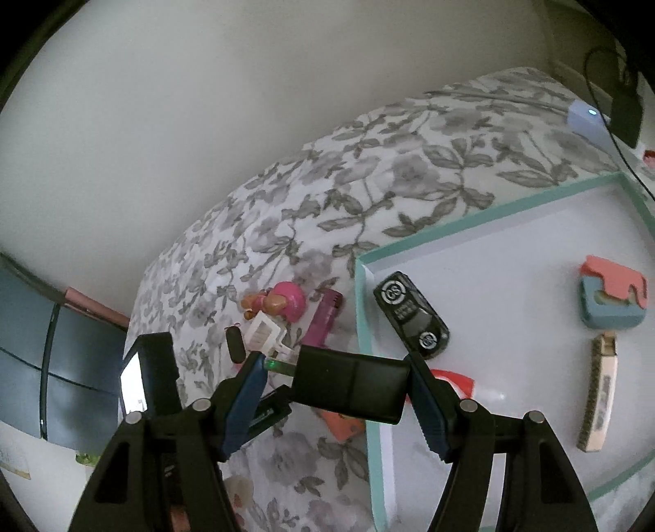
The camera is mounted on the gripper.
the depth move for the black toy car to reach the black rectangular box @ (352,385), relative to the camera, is closer
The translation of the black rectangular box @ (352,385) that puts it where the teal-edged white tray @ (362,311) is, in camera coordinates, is 1.6cm right, 2.0cm up and 9.8cm forward.
